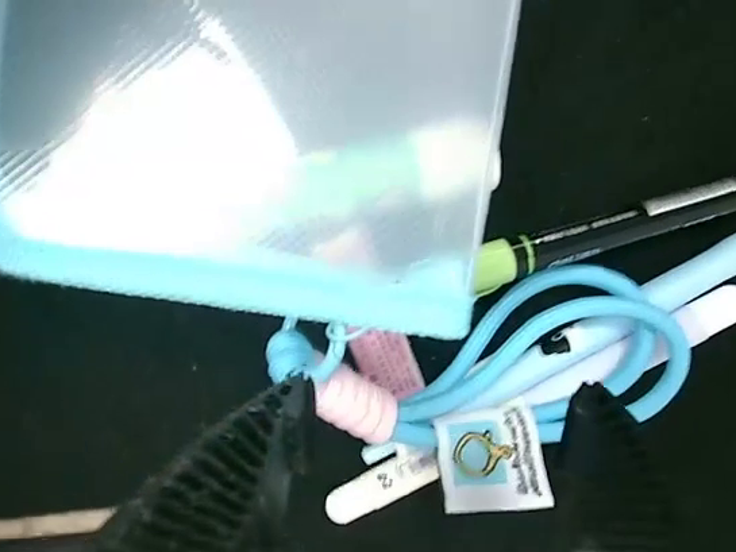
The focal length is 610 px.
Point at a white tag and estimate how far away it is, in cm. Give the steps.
Pixel: (496, 440)
Edges: (441, 475), (541, 451)
Apparent size = √((541 - 441)² + (475 - 451)²) = 103 px
True size ≈ 3.0 cm
Distance from the camera = focal length × true size / apparent size = 610 × 3.0 / 103 = 17.8 cm
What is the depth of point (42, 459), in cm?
18.9
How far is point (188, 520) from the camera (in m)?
0.09
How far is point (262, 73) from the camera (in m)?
0.16
